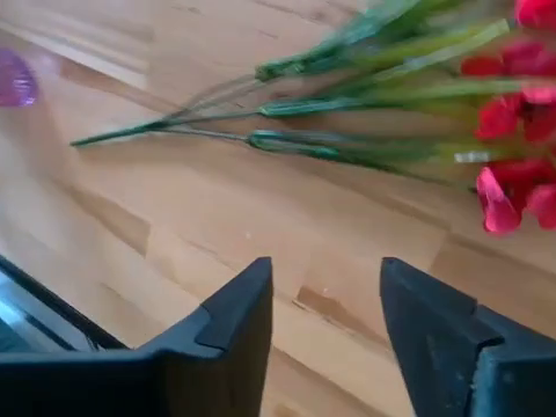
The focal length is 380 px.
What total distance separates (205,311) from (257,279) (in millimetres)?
18

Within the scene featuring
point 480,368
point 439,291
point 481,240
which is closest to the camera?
point 480,368

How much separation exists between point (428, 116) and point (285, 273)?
0.128 metres

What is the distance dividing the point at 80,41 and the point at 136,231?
14.3 centimetres

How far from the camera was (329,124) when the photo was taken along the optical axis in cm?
20.2

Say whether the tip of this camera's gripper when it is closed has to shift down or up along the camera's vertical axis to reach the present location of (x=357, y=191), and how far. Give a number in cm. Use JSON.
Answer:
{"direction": "up", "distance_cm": 2.8}

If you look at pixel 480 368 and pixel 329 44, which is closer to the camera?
pixel 480 368

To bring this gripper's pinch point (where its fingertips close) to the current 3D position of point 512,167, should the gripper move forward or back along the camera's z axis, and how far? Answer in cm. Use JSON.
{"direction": "forward", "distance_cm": 3.9}

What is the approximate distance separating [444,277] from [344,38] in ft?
0.436

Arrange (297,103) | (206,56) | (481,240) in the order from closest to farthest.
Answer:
(481,240) < (297,103) < (206,56)

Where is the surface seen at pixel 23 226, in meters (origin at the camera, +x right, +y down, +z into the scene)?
(-0.248, 0.018, 0.378)

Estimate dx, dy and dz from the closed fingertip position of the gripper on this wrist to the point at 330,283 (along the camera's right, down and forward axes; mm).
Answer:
(16, 27, 120)

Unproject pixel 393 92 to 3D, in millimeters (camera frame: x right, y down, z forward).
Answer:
(56, -56, 177)

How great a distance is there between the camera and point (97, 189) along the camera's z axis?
0.309 m

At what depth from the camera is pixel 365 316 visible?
8.75 inches

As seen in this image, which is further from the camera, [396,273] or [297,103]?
[297,103]

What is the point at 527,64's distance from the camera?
0.143 metres

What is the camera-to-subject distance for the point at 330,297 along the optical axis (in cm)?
23.0

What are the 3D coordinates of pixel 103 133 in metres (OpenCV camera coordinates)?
(-0.131, -0.056, 0.289)

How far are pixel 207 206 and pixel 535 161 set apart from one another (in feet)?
0.624

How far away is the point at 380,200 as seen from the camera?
0.200 meters

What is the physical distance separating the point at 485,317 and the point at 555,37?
0.452ft

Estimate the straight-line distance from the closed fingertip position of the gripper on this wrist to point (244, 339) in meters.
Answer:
0.047

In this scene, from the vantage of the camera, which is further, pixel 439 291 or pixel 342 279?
pixel 342 279

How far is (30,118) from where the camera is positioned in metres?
0.327

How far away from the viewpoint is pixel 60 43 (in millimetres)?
285

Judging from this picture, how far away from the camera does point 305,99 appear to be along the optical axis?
20.5 cm
